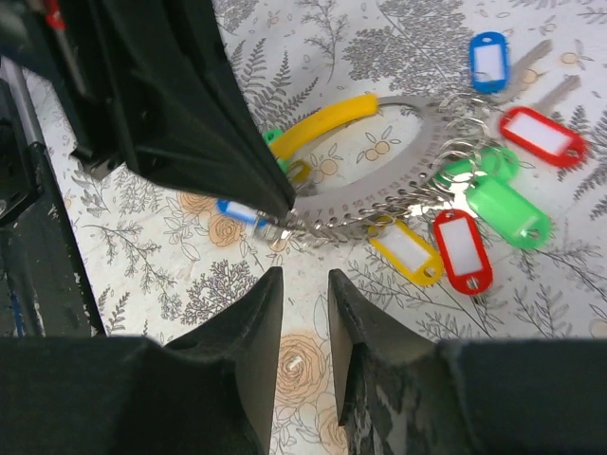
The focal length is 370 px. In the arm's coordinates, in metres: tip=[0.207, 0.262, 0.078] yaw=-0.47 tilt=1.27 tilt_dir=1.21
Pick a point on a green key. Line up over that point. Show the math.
Green key: pixel (515, 218)
Spot straight below the gripper: (347, 307)
Gap right in the image ≈ 0.093 m
Gap up in the image ≈ 0.040 m
Image right, in the arm's axes = (cos(yaw), sin(yaw)) = (cos(-0.47), sin(-0.47)) = (0.892, -0.453)
Image up, in the arm's axes = (-sin(yaw), cos(yaw)) = (0.453, 0.892)
Move = gap right × image right + gap up × image up = 0.093 × (0.892, -0.453) + 0.040 × (0.453, 0.892) = (0.101, -0.006) m
Target = tip + move = (0.207, 0.262) + (0.101, -0.006) = (0.308, 0.256) m
Distance to move = √(0.101² + (-0.006)²) = 0.101 m
Lined up before moving (within 0.02 m)? 0.101 ≥ 0.02, so no
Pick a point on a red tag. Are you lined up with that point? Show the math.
Red tag: pixel (534, 132)
Spot straight below the gripper: (347, 307)
Gap right in the image ≈ 0.113 m
Gap up in the image ≈ 0.090 m
Image right, in the arm's axes = (cos(yaw), sin(yaw)) = (cos(-0.47), sin(-0.47)) = (0.892, -0.453)
Image up, in the arm's axes = (-sin(yaw), cos(yaw)) = (0.453, 0.892)
Move = gap right × image right + gap up × image up = 0.113 × (0.892, -0.453) + 0.090 × (0.453, 0.892) = (0.142, 0.029) m
Target = tip + move = (0.207, 0.262) + (0.142, 0.029) = (0.349, 0.291) m
Distance to move = √(0.142² + 0.029²) = 0.145 m
Lined up (within 0.02 m)? 0.145 ≥ 0.02, so no
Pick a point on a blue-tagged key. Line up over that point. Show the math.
Blue-tagged key: pixel (489, 68)
Spot straight below the gripper: (347, 307)
Gap right in the image ≈ 0.098 m
Gap up in the image ≈ 0.138 m
Image right, in the arm's axes = (cos(yaw), sin(yaw)) = (cos(-0.47), sin(-0.47)) = (0.892, -0.453)
Image up, in the arm's axes = (-sin(yaw), cos(yaw)) = (0.453, 0.892)
Move = gap right × image right + gap up × image up = 0.098 × (0.892, -0.453) + 0.138 × (0.453, 0.892) = (0.150, 0.079) m
Target = tip + move = (0.207, 0.262) + (0.150, 0.079) = (0.357, 0.341) m
Distance to move = √(0.150² + 0.079²) = 0.170 m
Lined up before moving (within 0.02 m)? 0.170 ≥ 0.02, so no
